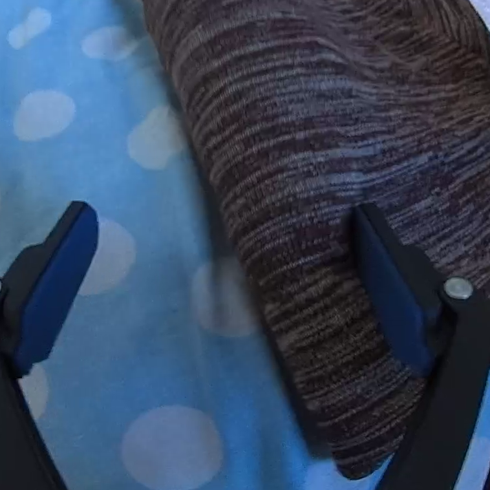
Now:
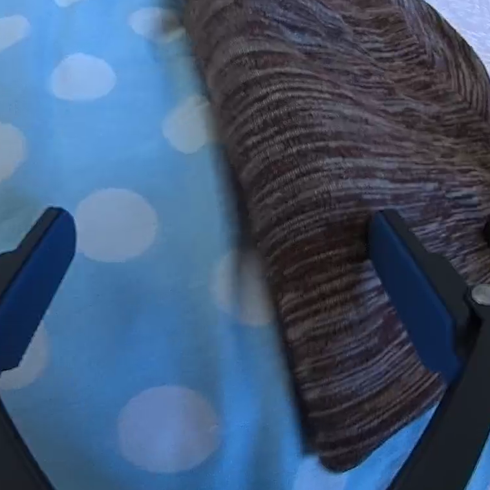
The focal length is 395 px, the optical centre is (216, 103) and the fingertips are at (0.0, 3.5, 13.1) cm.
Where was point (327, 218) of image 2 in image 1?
[294, 223]
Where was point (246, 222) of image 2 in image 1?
[220, 230]
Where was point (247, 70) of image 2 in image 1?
[205, 62]
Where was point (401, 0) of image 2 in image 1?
out of view
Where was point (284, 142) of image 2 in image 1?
[245, 141]
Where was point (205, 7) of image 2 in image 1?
[160, 2]
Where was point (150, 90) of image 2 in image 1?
[109, 112]
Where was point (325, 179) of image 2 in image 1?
[290, 180]
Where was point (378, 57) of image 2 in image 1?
[350, 18]
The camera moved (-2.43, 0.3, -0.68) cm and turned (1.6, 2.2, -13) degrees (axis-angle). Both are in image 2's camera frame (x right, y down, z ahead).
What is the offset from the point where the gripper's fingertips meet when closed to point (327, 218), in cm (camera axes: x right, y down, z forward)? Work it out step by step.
In image 1: (294, 223)
Lens distortion: small
Without the rotation = (294, 223) rotated by (-1.6, -2.2, 13) degrees = (249, 247)
Parallax in x = 249 - 327 = -78 px
Pixels from centre = 249 - 216 = 33 px
Depth = (focal length * move right - pixels from centre * move ahead) / parallax = (395 * (-2.43) - 33 * (-0.68)) / (-78) = (-959.85 - (-22.44)) / (-78) = -937.41 / (-78) = 12.0 cm
Right of the camera ≈ 3.6 cm
Down from the camera ≈ 3.7 cm
From the fingertips = (right, down, depth) - fingertips = (3.6, 3.7, 12.0) - (0.0, 3.5, 13.1) = (3.6, 0.2, -1.1) cm
Between the fingers? maybe
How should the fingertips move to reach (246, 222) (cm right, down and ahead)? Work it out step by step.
In image 1: (220, 230)
Lens distortion: small
Without the rotation = (220, 230) rotated by (-1.6, -2.2, 13) degrees = (175, 238)
Parallax in x = 175 - 246 = -71 px
Pixels from centre = 175 - 216 = -41 px
Depth = (focal length * move right - pixels from centre * move ahead) / parallax = (395 * (-2.43) - (-41) * (-0.68)) / (-71) = (-959.85 - 27.88) / (-71) = -987.73 / (-71) = 13.9 cm
Right of the camera = (x - centre x) * depth / focal length = (246 - 216) * 13.9 / 395 = 1.1 cm
Down from the camera = (y - centre y) * depth / focal length = (222 - 103) * 13.9 / 395 = 4.2 cm
From the fingertips = (right, down, depth) - fingertips = (1.1, 4.2, 13.9) - (0.0, 3.5, 13.1) = (1.1, 0.7, 0.8) cm
Between the fingers? maybe
